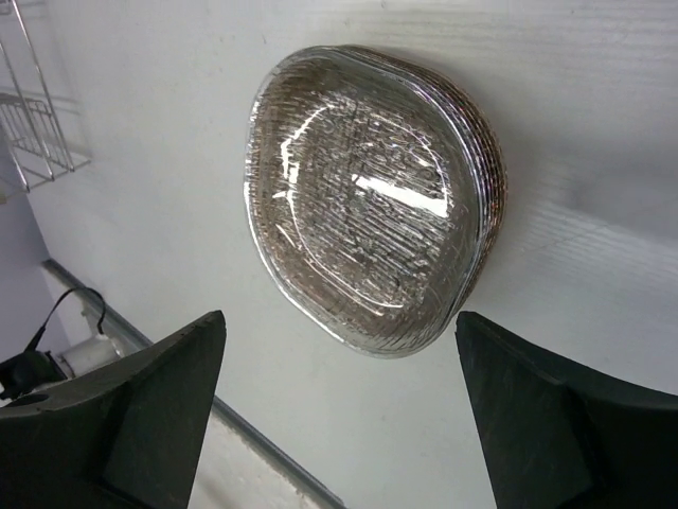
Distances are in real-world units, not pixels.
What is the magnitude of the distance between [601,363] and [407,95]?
15.6cm

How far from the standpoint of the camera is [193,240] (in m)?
0.41

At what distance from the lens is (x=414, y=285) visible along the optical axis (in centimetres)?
21.7

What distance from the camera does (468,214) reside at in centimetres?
17.7

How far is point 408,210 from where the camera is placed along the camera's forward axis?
0.683 feet

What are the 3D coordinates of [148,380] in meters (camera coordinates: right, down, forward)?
(-0.043, 0.027, 0.090)

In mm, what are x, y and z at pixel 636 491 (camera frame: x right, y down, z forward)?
(44, 35, 62)

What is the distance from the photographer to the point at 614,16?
147mm

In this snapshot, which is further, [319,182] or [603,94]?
[319,182]

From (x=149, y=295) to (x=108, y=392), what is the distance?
51.9 centimetres

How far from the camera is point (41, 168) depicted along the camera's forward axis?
0.64m

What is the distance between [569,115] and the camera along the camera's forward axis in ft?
0.55

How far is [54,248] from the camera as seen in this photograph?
78.2 centimetres

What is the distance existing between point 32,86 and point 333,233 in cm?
52.4

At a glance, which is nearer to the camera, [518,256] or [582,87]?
[582,87]

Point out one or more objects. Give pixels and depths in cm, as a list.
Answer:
- rack [32,117]: 56.9 cm

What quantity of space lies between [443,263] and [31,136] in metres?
0.68

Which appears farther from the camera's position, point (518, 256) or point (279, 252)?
point (279, 252)
